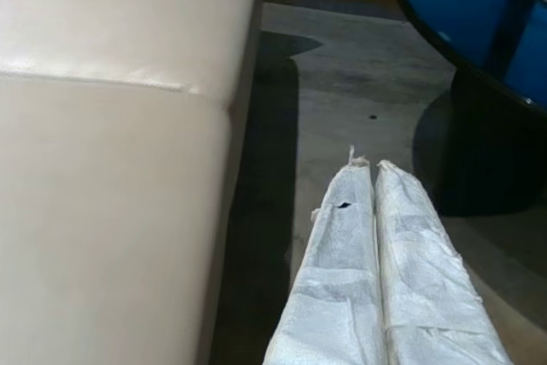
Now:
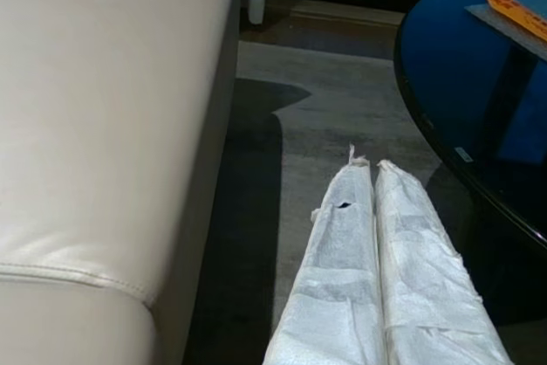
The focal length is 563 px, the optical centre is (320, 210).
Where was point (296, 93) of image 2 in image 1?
[309, 43]
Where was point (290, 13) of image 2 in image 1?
out of view
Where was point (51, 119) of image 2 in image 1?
[144, 2]
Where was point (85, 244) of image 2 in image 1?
[181, 69]
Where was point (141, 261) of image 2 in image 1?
[219, 82]
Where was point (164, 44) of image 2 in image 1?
out of view
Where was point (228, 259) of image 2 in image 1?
[256, 163]
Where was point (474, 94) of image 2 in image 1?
[454, 3]
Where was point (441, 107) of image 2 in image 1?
[428, 9]
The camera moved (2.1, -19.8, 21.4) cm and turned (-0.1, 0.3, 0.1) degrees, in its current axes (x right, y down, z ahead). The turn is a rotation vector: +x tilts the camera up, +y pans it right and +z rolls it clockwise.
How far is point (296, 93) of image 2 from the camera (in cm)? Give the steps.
Same point in image 1: (309, 43)
Lens distortion: small
Corrected for the turn = (309, 43) rotated by (0.1, -0.3, -0.1) degrees = (306, 42)
Parallax in y = 42 - 93 = -51 px
Pixels from centre = 42 - 210 = -168 px
Depth = (focal length · move down - pixels from centre · move ahead) / parallax = (563 · (-19.8) - (-168) · 21.4) / (-51) = (-11147.4 - (-3595.2)) / (-51) = -7552.2 / (-51) = 148.1 cm
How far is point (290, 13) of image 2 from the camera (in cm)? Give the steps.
Same point in image 1: out of view, so can't triangulate
Depth by eye ≈ 184.8 cm
